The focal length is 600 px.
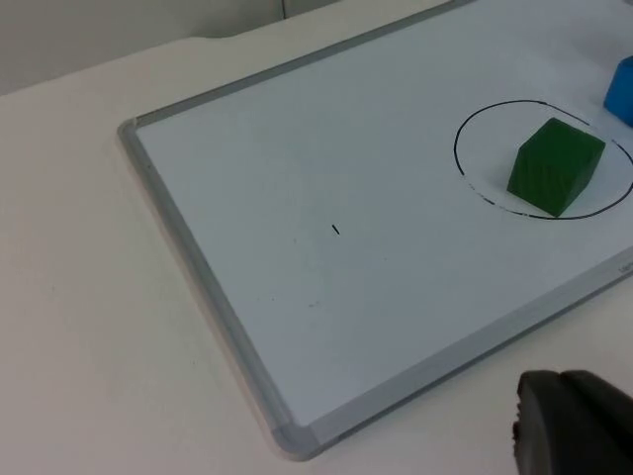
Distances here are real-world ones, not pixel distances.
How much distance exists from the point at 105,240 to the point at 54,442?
0.175m

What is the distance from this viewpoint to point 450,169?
21.33 inches

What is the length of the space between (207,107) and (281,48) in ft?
0.427

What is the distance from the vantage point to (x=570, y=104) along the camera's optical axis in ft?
1.936

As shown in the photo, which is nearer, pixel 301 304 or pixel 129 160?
pixel 301 304

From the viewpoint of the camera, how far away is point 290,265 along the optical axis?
48.3 centimetres

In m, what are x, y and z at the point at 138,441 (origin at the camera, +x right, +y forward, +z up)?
(-0.119, 0.400, -0.126)

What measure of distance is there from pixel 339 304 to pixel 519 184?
18.3 cm

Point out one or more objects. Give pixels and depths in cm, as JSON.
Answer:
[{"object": "desk", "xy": [89, 328], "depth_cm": 45.9}]

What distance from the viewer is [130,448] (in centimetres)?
39.7

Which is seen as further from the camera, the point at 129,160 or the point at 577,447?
the point at 129,160

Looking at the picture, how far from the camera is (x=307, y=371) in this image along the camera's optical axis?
1.388 ft

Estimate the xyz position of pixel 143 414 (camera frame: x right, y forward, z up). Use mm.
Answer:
(-119, 412, -112)

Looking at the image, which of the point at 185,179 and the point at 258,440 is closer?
the point at 258,440

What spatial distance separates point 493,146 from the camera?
0.558 meters

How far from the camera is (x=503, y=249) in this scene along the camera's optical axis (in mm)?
481

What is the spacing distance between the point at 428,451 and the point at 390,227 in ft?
0.616

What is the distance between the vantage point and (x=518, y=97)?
1.972 ft
